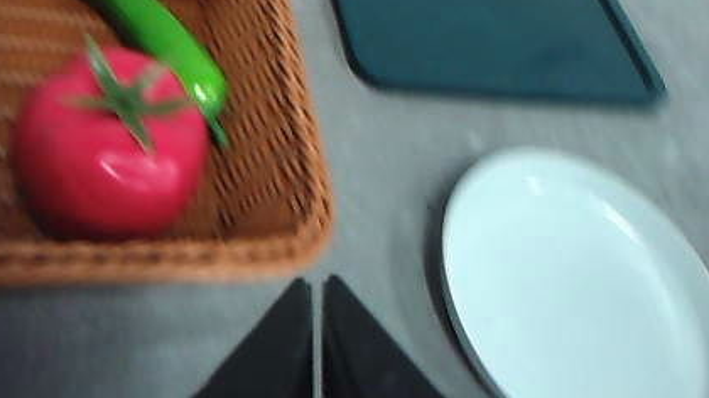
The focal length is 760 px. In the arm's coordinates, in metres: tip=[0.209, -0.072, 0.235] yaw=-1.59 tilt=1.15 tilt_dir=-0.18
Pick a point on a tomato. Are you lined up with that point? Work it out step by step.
Tomato: at (107, 145)
Going straight down, the gripper lands: below the image
Gap right in the image ≈ -0.039 m
Gap up in the image ≈ 0.126 m
Image right, in the arm's axes = (cos(yaw), sin(yaw)) = (cos(-1.59), sin(-1.59)) = (-0.019, -1.000)
Image up, in the arm's axes = (-sin(yaw), cos(yaw)) = (1.000, -0.019)
Move = gap right * image right + gap up * image up = -0.039 * (-0.019, -1.000) + 0.126 * (1.000, -0.019) = (0.127, 0.037) m
Goal = tip + move = (0.209, -0.072) + (0.127, 0.037) = (0.336, -0.035) m
Length of the move = sqrt(0.127^2 + 0.037^2) = 0.132 m
Lined up (within 0.02 m)? 0.132 >= 0.02, so no
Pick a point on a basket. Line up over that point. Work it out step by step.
Basket: at (274, 247)
Going straight down, the gripper lands: below the image
Gap right in the image ≈ 0.033 m
Gap up in the image ≈ 0.111 m
Image right, in the arm's axes = (cos(yaw), sin(yaw)) = (cos(-1.59), sin(-1.59)) = (-0.019, -1.000)
Image up, in the arm's axes = (-sin(yaw), cos(yaw)) = (1.000, -0.019)
Move = gap right * image right + gap up * image up = 0.033 * (-0.019, -1.000) + 0.111 * (1.000, -0.019) = (0.110, -0.035) m
Goal = tip + move = (0.209, -0.072) + (0.110, -0.035) = (0.319, -0.107) m
Length of the move = sqrt(0.110^2 + (-0.035)^2) = 0.115 m
Lined up before the move (within 0.02 m)? 0.115 >= 0.02, so no
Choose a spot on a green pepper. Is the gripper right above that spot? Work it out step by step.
Green pepper: at (105, 9)
Going straight down, the gripper lands: below the image
Gap right in the image ≈ -0.058 m
Gap up in the image ≈ 0.249 m
Image right, in the arm's axes = (cos(yaw), sin(yaw)) = (cos(-1.59), sin(-1.59)) = (-0.019, -1.000)
Image up, in the arm's axes = (-sin(yaw), cos(yaw)) = (1.000, -0.019)
Move = gap right * image right + gap up * image up = -0.058 * (-0.019, -1.000) + 0.249 * (1.000, -0.019) = (0.250, 0.053) m
Goal = tip + move = (0.209, -0.072) + (0.250, 0.053) = (0.459, -0.019) m
Length of the move = sqrt(0.250^2 + 0.053^2) = 0.256 m
Lined up (within 0.02 m)? 0.256 >= 0.02, so no
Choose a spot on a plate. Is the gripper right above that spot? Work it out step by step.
Plate: at (588, 307)
Going straight down, the gripper lands: below the image
Gap right in the image ≈ 0.236 m
Gap up in the image ≈ 0.158 m
Image right, in the arm's axes = (cos(yaw), sin(yaw)) = (cos(-1.59), sin(-1.59)) = (-0.019, -1.000)
Image up, in the arm's axes = (-sin(yaw), cos(yaw)) = (1.000, -0.019)
Move = gap right * image right + gap up * image up = 0.236 * (-0.019, -1.000) + 0.158 * (1.000, -0.019) = (0.154, -0.239) m
Goal = tip + move = (0.209, -0.072) + (0.154, -0.239) = (0.363, -0.311) m
Length of the move = sqrt(0.154^2 + (-0.239)^2) = 0.284 m
Lined up (within 0.02 m)? 0.284 >= 0.02, so no
